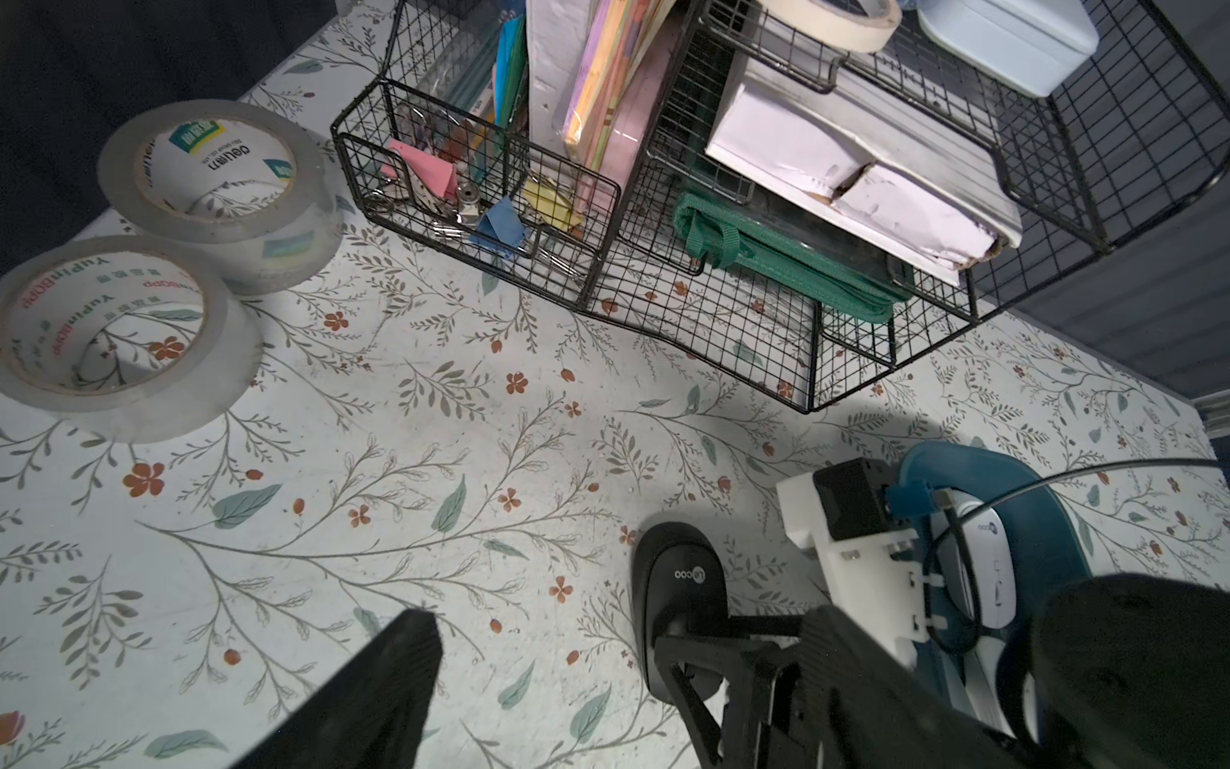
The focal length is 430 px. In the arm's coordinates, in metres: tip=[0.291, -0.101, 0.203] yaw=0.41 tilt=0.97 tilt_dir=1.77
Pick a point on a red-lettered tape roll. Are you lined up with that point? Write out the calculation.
Red-lettered tape roll: pixel (167, 400)
Spot straight below the gripper: (520, 621)
Gap right in the picture ~ -0.195 m
Gap up in the picture ~ 0.097 m
Picture right, in the arm's axes = (cos(yaw), sin(yaw)) = (cos(0.41), sin(0.41)) = (0.917, 0.399)
Picture up, in the arm's axes = (-sin(yaw), cos(yaw)) = (-0.399, 0.917)
Move = gap right * picture right + gap up * picture up = -0.195 * (0.917, 0.399) + 0.097 * (-0.399, 0.917) = (-0.218, 0.011) m
New position = tip + move = (0.291, -0.101) + (-0.218, 0.011) = (0.073, -0.090) m
Distance to move = sqrt((-0.218)**2 + 0.011**2) = 0.218 m
Lined up (within 0.02 m)? 0.218 >= 0.02, so no
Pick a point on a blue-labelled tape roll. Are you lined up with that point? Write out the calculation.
Blue-labelled tape roll: pixel (218, 148)
Spot straight below the gripper: (520, 621)
Gap right in the picture ~ -0.234 m
Gap up in the picture ~ 0.273 m
Picture right, in the arm's axes = (cos(yaw), sin(yaw)) = (cos(0.41), sin(0.41)) = (0.917, 0.399)
Picture up, in the arm's axes = (-sin(yaw), cos(yaw)) = (-0.399, 0.917)
Move = gap right * picture right + gap up * picture up = -0.234 * (0.917, 0.399) + 0.273 * (-0.399, 0.917) = (-0.324, 0.157) m
New position = tip + move = (0.291, -0.101) + (-0.324, 0.157) = (-0.033, 0.056) m
Distance to move = sqrt((-0.324)**2 + 0.157**2) = 0.360 m
Lined up (within 0.02 m)? 0.360 >= 0.02, so no
